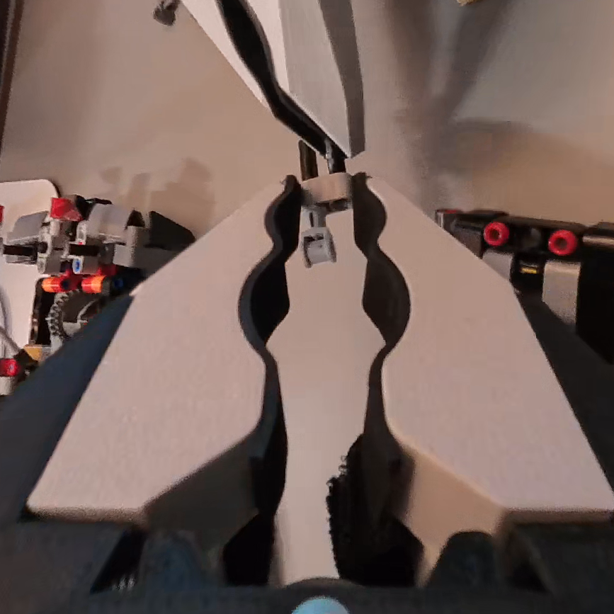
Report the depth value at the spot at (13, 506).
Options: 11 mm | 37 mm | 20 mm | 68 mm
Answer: 68 mm
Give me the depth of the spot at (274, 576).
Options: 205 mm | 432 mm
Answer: 205 mm
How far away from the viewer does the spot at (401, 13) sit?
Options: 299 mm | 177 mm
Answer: 177 mm
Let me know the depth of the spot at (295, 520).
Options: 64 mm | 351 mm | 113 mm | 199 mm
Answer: 199 mm
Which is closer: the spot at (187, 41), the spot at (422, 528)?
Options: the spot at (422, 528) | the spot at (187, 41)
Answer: the spot at (422, 528)
